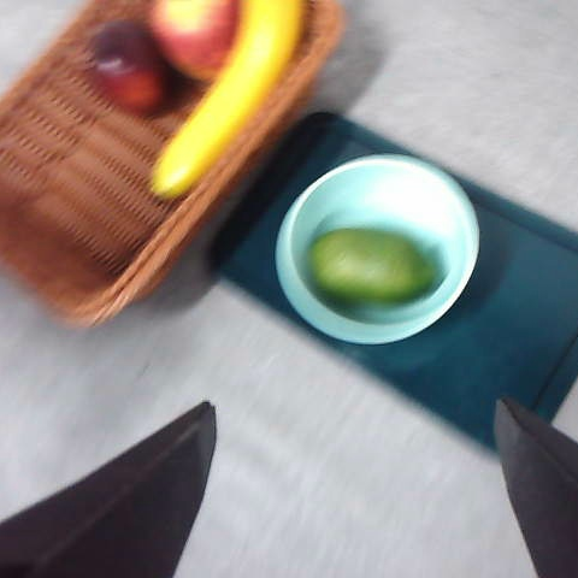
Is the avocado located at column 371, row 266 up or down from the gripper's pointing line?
down
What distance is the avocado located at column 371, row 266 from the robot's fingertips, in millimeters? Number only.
214
